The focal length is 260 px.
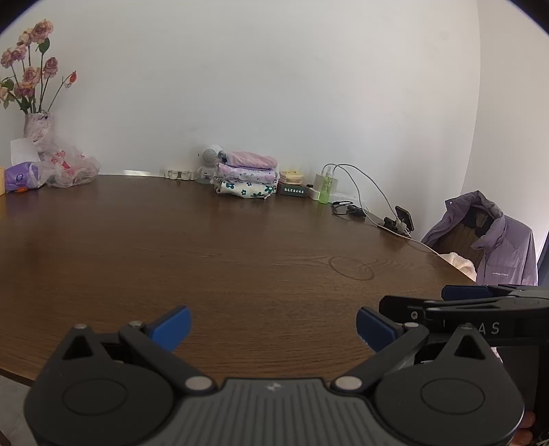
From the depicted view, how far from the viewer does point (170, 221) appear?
42.6 cm

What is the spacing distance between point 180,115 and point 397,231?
2.501 feet

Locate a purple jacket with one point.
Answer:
[498,247]

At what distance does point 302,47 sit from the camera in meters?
0.698

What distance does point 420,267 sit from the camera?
460mm

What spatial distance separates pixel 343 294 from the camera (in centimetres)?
31.4

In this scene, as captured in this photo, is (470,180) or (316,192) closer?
(316,192)

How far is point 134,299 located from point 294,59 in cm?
89.3

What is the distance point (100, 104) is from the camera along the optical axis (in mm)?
614

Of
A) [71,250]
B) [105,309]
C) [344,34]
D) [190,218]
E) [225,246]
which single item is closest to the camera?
[105,309]

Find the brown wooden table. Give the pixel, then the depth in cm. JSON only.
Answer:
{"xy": [206, 247], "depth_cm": 36.2}

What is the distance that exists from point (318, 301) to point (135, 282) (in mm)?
207

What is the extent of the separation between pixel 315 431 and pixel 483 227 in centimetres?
107.9

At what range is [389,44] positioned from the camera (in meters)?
0.737

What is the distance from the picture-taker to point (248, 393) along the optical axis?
0.053 m

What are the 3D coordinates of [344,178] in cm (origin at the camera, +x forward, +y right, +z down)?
(95.2, 27.5, -27.5)

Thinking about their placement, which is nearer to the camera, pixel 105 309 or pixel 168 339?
pixel 168 339

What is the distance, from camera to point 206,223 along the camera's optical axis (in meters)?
0.448

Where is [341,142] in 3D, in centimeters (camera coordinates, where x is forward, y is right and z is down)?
(88.9, 25.5, -40.2)
